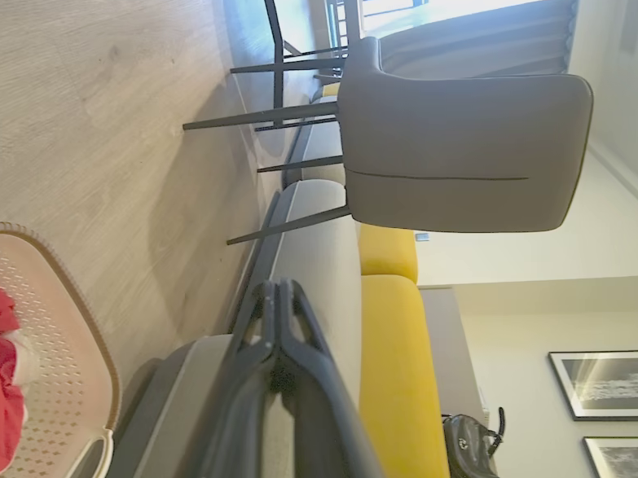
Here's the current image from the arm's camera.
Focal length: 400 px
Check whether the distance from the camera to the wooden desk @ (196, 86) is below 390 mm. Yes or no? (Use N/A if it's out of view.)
N/A
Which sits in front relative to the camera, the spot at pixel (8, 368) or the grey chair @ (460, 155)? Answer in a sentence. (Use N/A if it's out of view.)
Of the spot at pixel (8, 368) and the grey chair @ (460, 155), the one in front from the camera's view is the spot at pixel (8, 368).
